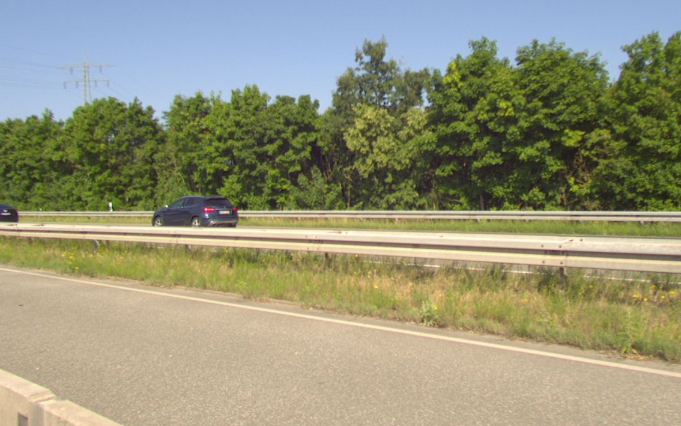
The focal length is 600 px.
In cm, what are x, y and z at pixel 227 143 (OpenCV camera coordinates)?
(-711, -425, 3761)

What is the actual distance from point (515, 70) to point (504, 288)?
21.9 meters

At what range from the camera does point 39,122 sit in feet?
182

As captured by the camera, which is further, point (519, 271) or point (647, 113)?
point (647, 113)

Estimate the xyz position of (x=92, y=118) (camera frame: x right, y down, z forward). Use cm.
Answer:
(-2023, -752, 4866)

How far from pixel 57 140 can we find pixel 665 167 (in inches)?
1772

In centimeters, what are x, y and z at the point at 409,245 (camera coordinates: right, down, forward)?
(98, 44, 857)

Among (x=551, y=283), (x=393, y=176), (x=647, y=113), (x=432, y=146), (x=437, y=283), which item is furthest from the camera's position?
(x=393, y=176)

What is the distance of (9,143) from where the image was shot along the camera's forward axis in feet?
187

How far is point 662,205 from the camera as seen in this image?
23.2 metres

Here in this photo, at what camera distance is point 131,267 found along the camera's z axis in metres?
11.8

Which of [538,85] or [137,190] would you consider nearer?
[538,85]

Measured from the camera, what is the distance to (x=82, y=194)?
51919 mm

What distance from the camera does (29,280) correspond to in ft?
38.8

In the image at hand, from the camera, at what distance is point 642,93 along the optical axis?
77.0ft

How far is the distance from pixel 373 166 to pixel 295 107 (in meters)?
9.02

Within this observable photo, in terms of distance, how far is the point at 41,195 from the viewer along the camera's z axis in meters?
57.8

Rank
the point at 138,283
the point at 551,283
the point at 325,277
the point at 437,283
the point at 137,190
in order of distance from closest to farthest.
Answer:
the point at 551,283
the point at 437,283
the point at 325,277
the point at 138,283
the point at 137,190

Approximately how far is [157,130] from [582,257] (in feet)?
162

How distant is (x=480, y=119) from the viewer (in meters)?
27.9

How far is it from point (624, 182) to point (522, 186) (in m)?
4.38

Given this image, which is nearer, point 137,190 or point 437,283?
point 437,283

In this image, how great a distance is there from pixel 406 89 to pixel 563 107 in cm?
855
